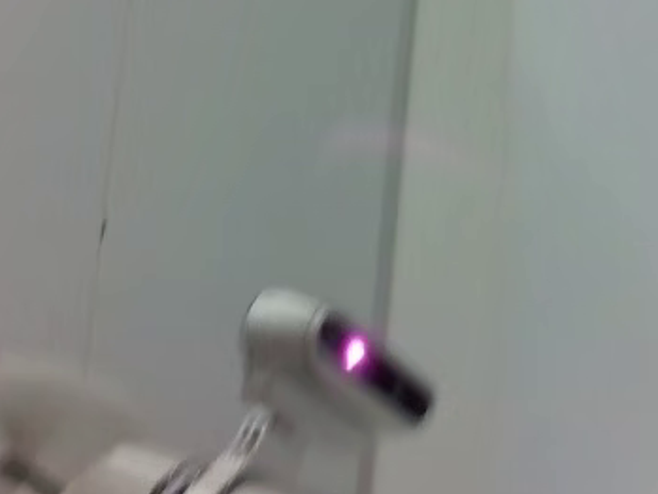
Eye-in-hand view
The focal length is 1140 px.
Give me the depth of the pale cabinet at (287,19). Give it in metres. 1.193
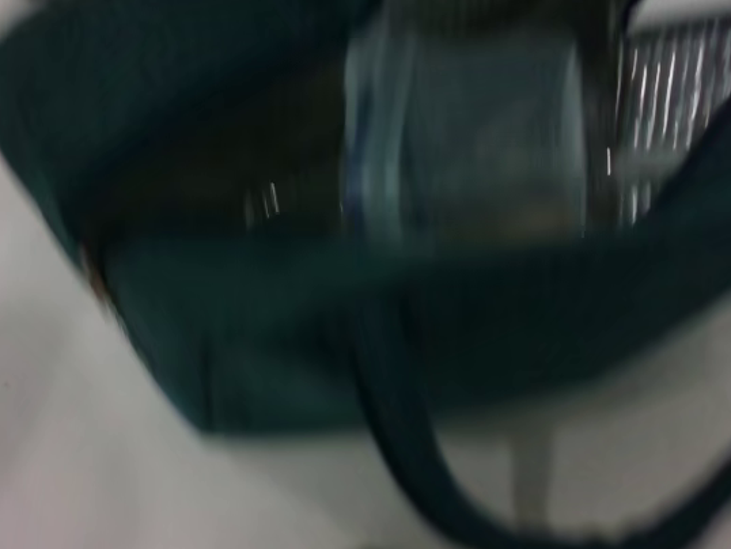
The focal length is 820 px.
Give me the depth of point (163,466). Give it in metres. 0.351
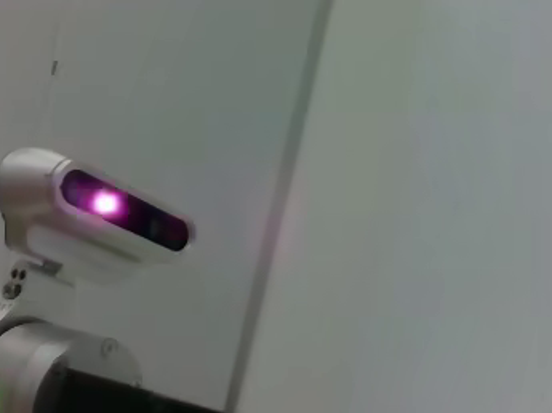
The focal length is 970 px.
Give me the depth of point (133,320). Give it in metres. 1.153
